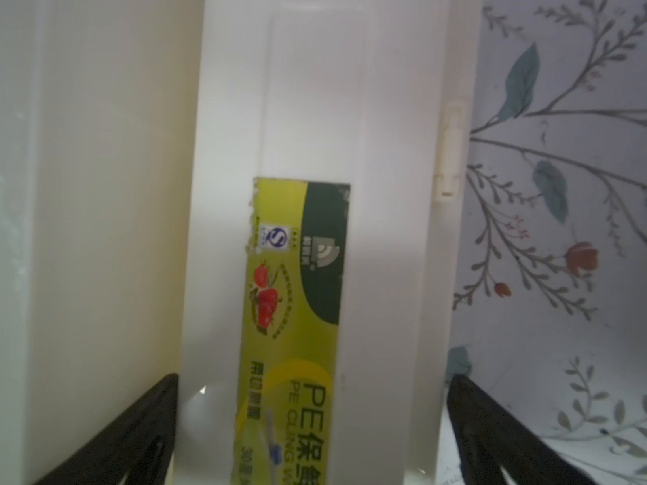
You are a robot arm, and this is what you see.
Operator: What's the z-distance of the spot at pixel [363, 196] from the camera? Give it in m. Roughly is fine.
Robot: 0.08
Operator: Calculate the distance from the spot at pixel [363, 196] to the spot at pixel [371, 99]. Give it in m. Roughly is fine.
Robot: 0.03
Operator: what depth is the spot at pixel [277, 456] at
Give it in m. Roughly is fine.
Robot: 0.09
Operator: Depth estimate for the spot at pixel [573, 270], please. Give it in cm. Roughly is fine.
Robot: 11
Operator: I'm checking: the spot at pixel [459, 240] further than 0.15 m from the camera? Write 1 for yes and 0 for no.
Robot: 0
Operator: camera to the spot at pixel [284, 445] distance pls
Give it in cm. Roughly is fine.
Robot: 9
